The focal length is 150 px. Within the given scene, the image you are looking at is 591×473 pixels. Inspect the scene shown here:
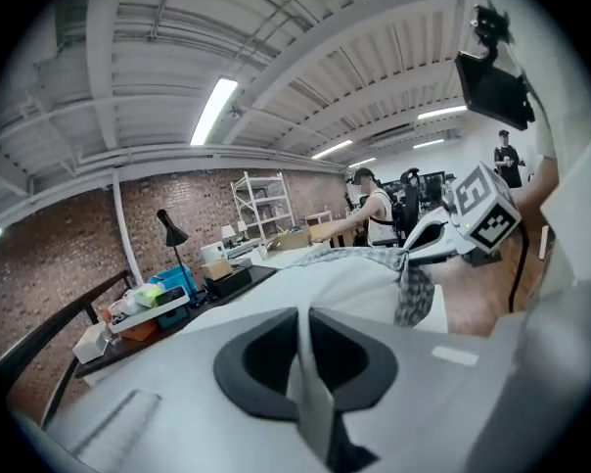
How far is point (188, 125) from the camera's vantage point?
1.807 meters

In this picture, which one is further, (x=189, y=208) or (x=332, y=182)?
(x=332, y=182)

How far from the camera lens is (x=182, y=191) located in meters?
2.270

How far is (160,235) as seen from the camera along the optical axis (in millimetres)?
1981

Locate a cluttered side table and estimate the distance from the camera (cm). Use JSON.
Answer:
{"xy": [165, 303], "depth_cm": 48.4}

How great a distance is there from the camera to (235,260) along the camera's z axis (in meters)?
1.085

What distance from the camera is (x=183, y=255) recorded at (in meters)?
2.227

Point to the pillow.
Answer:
(340, 277)

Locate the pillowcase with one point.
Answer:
[414, 293]

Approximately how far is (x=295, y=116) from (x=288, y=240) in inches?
113.71

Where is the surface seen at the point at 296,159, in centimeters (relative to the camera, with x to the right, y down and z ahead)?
(4.2, -226.9, 405.0)

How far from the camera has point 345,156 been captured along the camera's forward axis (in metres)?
5.317

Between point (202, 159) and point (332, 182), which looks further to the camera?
point (332, 182)

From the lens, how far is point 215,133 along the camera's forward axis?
230.9cm

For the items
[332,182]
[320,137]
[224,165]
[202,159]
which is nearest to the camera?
[202,159]

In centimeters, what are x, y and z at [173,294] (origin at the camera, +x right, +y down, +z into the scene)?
(-54.7, 26.0, 53.2)

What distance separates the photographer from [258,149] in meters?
2.923

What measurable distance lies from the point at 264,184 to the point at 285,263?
2.898m

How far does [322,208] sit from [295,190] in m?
1.461

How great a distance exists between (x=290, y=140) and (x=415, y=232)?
3.868m
